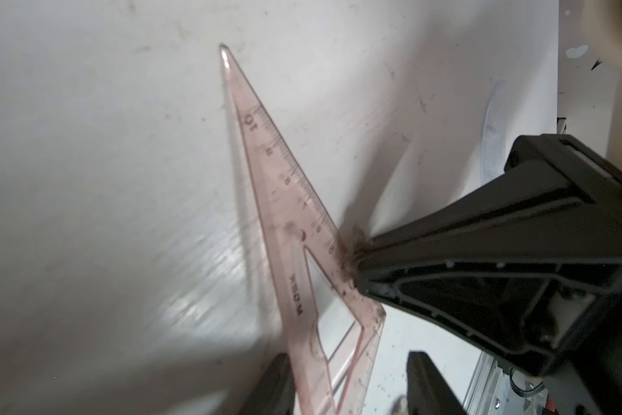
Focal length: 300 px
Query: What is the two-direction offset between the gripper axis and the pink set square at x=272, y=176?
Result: Left by 24 mm and up by 54 mm
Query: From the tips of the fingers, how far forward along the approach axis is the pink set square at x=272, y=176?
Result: 18 mm
